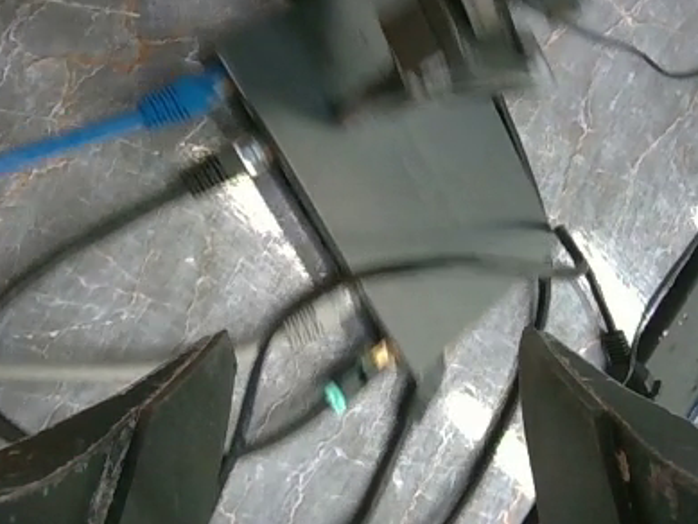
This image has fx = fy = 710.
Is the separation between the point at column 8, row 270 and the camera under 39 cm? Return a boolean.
True
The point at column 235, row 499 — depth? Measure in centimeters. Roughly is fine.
Roughly 30 cm.
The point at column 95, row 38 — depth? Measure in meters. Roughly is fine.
Roughly 0.26 m.
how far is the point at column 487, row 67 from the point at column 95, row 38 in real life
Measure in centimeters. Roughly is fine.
Roughly 16 cm.
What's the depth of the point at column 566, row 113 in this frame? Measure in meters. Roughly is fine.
Roughly 0.37 m.
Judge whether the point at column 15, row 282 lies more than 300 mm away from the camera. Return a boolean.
False
